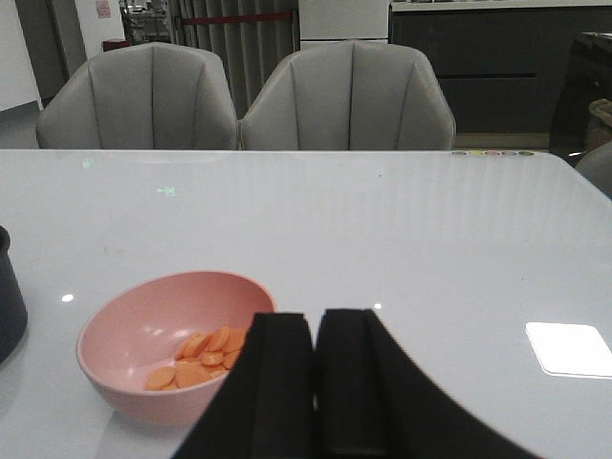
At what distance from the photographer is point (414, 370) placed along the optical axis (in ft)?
0.29

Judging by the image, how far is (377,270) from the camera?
496mm

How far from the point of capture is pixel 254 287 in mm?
375

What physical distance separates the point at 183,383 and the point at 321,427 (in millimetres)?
285

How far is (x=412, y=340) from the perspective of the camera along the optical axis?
1.291 ft

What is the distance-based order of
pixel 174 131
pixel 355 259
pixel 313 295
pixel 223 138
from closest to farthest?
1. pixel 313 295
2. pixel 355 259
3. pixel 223 138
4. pixel 174 131

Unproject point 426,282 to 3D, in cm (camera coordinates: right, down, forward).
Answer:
(12.3, 6.4, 47.3)

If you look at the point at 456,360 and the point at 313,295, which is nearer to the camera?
the point at 456,360

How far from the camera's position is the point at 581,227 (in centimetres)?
57.4

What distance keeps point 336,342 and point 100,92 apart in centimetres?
123.4

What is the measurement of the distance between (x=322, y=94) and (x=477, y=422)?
3.661 ft

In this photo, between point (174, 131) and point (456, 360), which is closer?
point (456, 360)

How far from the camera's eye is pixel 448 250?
20.94 inches

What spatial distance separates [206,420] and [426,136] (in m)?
1.02

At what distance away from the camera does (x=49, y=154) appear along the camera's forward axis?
91.9 centimetres

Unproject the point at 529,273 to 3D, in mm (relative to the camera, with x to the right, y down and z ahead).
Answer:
(230, 56, 482)

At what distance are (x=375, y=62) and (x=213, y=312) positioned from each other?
88.4 centimetres

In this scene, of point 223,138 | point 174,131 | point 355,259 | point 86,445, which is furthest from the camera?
point 174,131

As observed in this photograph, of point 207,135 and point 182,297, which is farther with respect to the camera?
point 207,135

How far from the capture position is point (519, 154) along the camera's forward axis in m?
0.82

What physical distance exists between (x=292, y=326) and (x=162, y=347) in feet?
0.98

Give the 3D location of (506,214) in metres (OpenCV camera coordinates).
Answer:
(0.262, -0.005, 0.611)

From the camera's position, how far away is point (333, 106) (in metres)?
1.15
